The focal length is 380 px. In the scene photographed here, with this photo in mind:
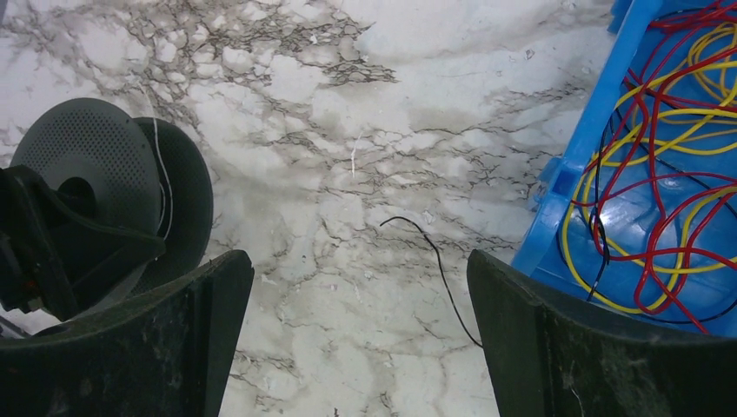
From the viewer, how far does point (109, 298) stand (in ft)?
0.90

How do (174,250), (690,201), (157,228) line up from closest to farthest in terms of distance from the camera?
(690,201)
(157,228)
(174,250)

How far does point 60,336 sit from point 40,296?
0.754 ft

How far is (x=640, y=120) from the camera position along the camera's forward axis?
249 millimetres

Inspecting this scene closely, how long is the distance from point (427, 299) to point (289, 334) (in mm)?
129

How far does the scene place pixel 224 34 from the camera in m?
0.37

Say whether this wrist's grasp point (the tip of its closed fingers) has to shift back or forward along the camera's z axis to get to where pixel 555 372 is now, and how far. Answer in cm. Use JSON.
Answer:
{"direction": "back", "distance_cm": 7.2}

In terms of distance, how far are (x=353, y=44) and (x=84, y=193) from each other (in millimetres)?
272

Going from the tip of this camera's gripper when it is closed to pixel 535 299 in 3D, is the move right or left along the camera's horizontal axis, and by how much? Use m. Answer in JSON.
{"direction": "right", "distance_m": 0.045}

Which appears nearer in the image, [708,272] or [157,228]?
[708,272]

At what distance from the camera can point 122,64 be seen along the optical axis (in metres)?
0.42

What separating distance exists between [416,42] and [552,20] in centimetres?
10.3

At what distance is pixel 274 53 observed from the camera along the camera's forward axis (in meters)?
0.35

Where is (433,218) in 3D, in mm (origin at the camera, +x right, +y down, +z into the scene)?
(50, 6, 300)

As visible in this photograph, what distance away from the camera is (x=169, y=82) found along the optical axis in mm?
393

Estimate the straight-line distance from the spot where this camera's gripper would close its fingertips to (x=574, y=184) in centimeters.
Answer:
10.4

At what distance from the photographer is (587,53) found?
27.1 cm

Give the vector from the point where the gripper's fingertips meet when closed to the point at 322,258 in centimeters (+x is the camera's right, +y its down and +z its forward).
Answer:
(-3.7, 2.2, 18.0)

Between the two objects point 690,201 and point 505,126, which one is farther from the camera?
point 505,126

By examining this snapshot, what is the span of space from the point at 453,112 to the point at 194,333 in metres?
0.25

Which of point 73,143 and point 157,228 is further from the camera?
point 73,143

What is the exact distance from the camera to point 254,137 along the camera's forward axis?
357 mm

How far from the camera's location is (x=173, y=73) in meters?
0.39

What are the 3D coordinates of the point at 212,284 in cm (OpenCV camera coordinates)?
(-4.8, 2.2, 11.3)

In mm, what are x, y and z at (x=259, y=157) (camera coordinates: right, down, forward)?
(-104, -50, 354)

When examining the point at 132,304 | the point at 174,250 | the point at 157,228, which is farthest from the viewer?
the point at 174,250
